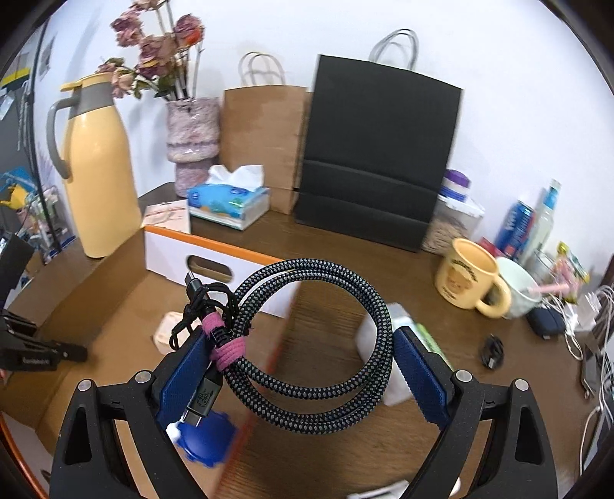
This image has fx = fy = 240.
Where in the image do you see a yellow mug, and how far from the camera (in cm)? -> x=464, y=280, 28.4 cm
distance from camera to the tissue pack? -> Roughly 38.1 cm from the viewpoint.
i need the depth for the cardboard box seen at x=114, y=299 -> Depth: 22.4 cm.
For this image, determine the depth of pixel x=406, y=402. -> The depth is 18.9 cm.
